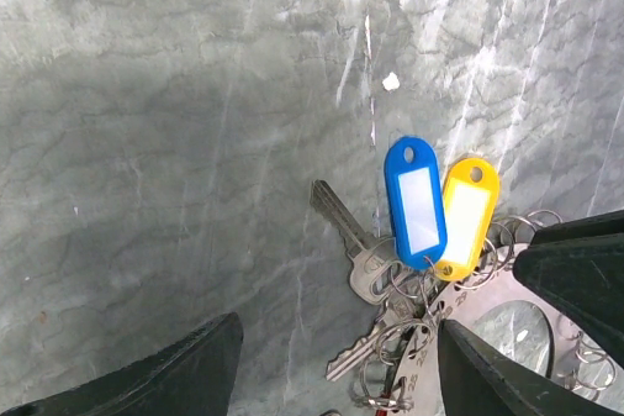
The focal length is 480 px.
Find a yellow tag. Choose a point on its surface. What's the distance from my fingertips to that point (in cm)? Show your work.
Where the fingertips would meet: at (335, 327), depth ≈ 14.9 cm
Yellow tag: at (472, 179), depth ≈ 19.0 cm
Ahead = object depth − fingertip depth = 19.0 − 14.9 = 4.1 cm
Right of the fingertips ≈ 5.2 cm
Down from the fingertips ≈ -5.3 cm
Straight-line distance = √(ahead² + right² + down²) = √(4.1² + 5.2² + (-5.3)²) = 8.5 cm
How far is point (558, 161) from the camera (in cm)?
22.2
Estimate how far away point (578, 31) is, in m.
0.209
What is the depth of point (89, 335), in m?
0.131
